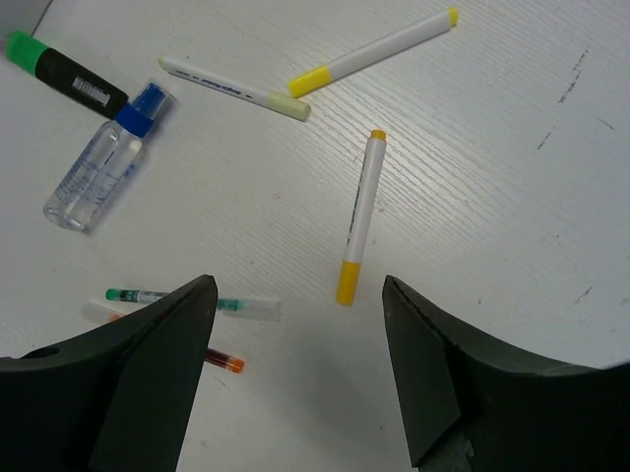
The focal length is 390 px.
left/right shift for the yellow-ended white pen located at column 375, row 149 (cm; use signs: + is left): -4.6
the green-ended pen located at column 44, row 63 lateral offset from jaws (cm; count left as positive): 20.7
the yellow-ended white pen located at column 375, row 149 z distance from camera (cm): 26.2
